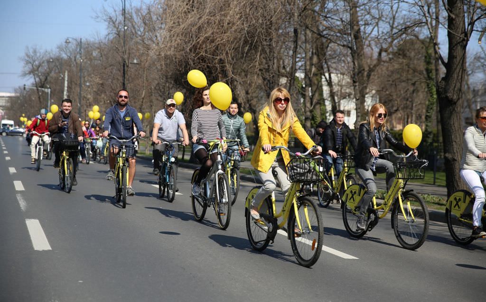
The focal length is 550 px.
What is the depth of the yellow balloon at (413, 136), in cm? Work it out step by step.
Edge pixels: (412, 123), (412, 148)
True span ≈ 33.9 cm
Span in pixels = 148 - 123 = 25 px
Depth = focal length * true span / span in pixels = 550 * 33.9 / 25 = 745.8 cm
